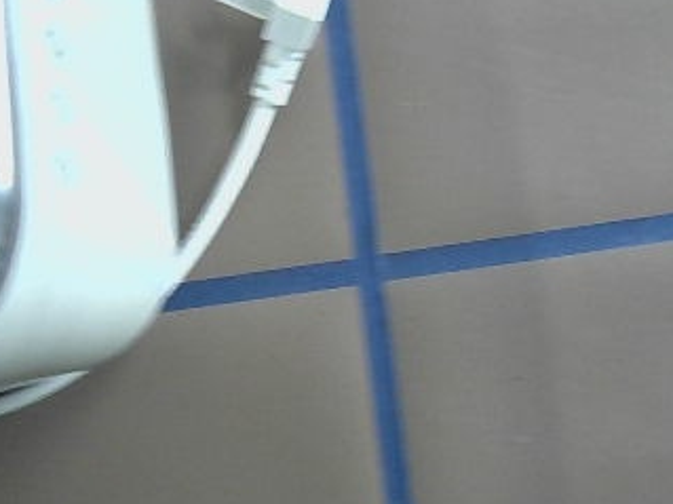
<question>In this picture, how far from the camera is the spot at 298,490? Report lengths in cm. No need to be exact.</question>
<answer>36 cm</answer>
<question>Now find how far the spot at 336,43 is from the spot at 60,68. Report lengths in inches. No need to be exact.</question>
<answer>6 in</answer>
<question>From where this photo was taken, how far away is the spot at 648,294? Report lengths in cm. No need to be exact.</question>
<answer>36 cm</answer>
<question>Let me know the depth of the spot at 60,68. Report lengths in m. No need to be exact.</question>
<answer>0.22 m</answer>
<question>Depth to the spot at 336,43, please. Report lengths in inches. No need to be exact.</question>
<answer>14 in</answer>
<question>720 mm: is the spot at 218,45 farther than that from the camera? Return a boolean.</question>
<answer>false</answer>
